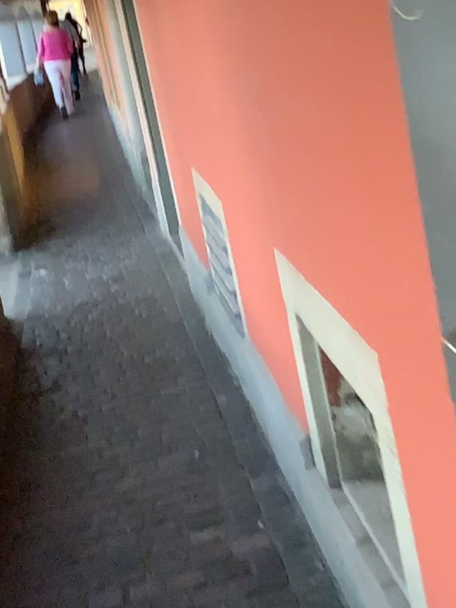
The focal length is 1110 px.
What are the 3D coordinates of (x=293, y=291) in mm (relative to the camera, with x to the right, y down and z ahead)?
(143, -31, 2471)

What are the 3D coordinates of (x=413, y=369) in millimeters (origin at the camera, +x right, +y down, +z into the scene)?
(267, 92, 1644)

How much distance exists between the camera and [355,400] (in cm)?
241

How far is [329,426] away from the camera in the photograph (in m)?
2.53

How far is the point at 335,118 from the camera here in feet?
5.26

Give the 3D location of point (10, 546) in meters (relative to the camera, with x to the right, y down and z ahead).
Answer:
(-0.61, 0.67, 3.20)

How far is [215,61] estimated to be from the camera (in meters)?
2.80

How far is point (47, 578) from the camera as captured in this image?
297 centimetres

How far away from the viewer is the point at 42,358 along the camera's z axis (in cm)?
479

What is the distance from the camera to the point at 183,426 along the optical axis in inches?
150

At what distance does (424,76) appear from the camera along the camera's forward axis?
3.10 feet

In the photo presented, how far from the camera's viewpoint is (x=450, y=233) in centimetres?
99
